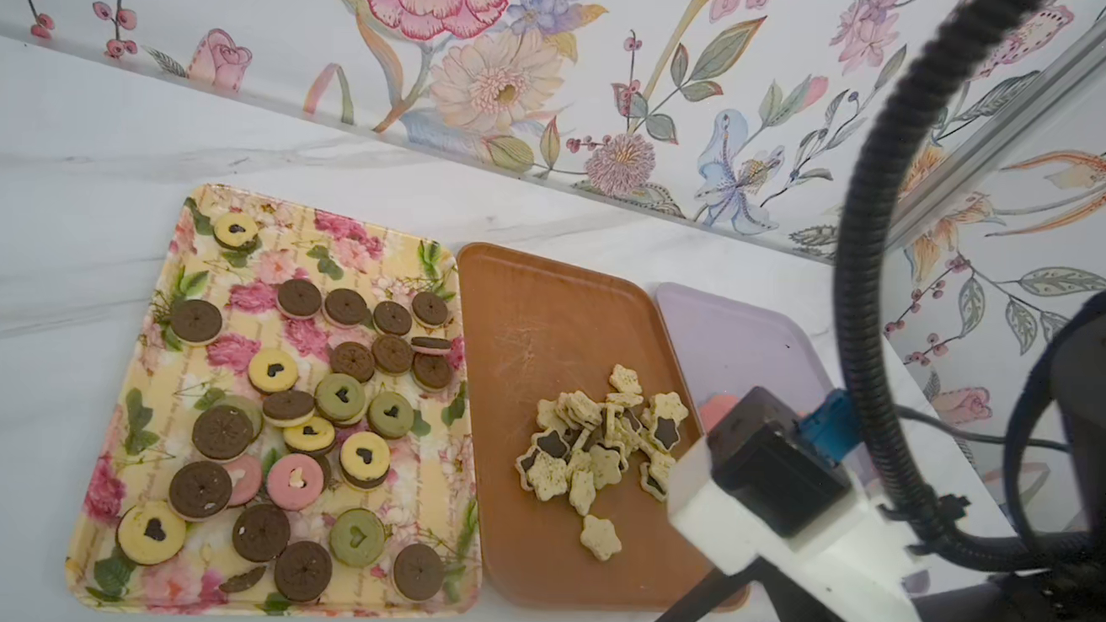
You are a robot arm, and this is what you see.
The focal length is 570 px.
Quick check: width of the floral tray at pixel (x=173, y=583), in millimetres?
about 216 mm

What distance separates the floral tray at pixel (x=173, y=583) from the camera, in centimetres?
about 28.9 cm

